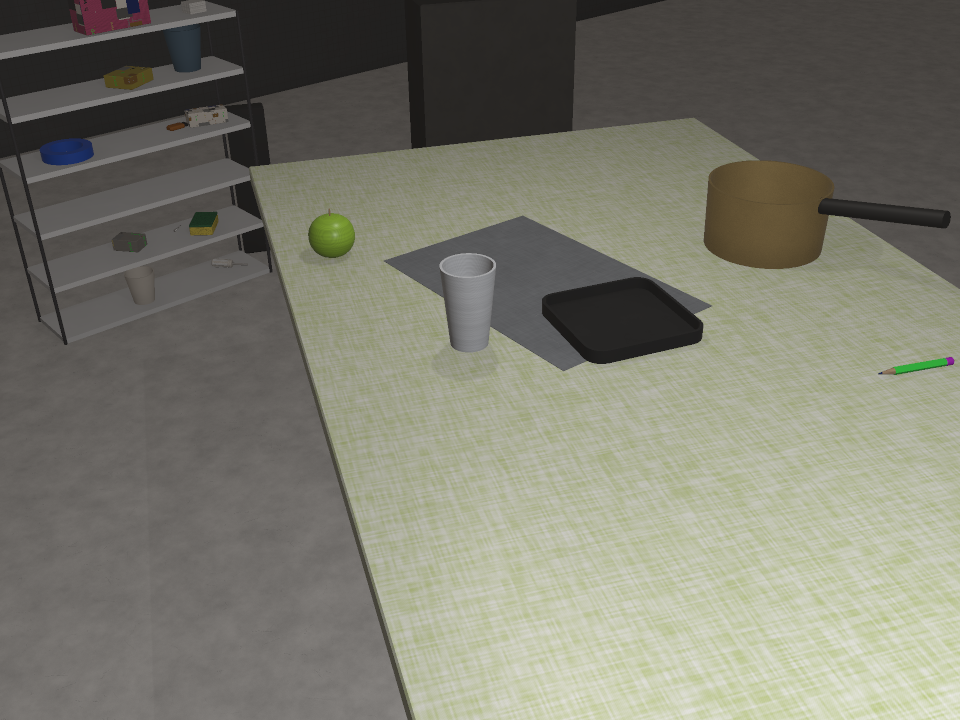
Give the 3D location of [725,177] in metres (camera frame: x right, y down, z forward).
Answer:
(0.357, -0.266, 1.493)

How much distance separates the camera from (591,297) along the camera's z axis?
1.332 metres

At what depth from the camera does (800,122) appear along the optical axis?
151.01 inches

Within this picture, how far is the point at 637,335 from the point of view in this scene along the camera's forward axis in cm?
124.5

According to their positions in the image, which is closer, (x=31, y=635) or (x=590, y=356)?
(x=590, y=356)

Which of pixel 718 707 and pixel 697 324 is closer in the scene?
pixel 718 707

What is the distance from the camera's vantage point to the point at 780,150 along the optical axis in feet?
11.733

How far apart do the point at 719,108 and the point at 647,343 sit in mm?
3042

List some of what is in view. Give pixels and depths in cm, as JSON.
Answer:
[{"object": "pencil", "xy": [919, 366], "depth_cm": 116.8}, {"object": "cup", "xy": [468, 299], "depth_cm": 117.8}]

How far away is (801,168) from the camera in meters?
1.477

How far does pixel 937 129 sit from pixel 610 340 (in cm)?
304.4

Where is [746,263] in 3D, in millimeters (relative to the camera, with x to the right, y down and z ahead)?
(366, -133, 1411)

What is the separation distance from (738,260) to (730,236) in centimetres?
3.6

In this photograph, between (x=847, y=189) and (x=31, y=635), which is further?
(x=847, y=189)

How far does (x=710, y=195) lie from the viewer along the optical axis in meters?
1.427

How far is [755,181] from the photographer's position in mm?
1512

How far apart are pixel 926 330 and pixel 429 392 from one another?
0.616 metres

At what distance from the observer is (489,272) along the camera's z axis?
3.845ft
